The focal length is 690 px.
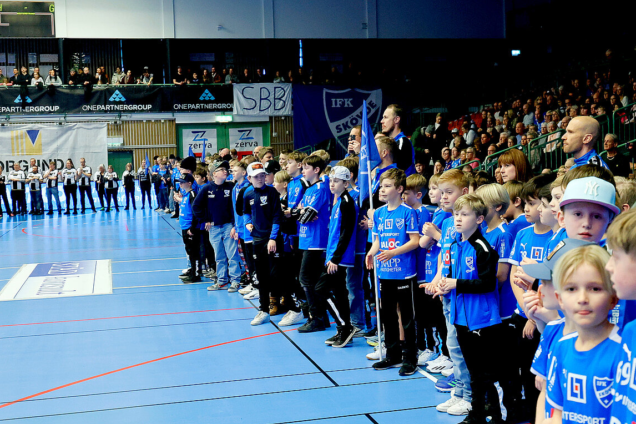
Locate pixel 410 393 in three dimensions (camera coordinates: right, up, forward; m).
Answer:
(0.76, -1.49, 5.60)

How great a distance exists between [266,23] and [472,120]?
11.2 m

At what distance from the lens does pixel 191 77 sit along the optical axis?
1125 inches

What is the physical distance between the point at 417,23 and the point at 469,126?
965 centimetres

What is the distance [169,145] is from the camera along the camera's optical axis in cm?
2790

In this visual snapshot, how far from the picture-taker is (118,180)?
26.7 meters

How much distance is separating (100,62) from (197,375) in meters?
25.5

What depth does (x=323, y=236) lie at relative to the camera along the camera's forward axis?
7679 mm

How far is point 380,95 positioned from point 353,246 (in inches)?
805

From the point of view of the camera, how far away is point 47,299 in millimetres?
10328

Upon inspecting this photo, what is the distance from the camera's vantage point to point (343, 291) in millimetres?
7513

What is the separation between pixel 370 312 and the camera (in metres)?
7.66

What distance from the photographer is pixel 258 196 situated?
8420 millimetres

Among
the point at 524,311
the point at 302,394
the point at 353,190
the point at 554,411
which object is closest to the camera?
the point at 554,411

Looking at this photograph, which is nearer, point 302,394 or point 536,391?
point 536,391

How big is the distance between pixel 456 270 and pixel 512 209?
3.19 feet

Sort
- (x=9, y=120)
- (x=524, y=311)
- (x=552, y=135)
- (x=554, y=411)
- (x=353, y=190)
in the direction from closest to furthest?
(x=554, y=411), (x=524, y=311), (x=353, y=190), (x=552, y=135), (x=9, y=120)

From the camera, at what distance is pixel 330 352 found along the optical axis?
7019 millimetres

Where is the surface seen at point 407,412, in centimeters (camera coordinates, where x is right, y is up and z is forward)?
(67, -151, 514)

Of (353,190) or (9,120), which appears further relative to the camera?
(9,120)

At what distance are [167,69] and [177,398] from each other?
25.2 metres

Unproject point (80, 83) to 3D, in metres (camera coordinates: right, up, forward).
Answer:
(-8.92, 4.85, 26.84)

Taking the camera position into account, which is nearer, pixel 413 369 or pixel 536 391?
pixel 536 391
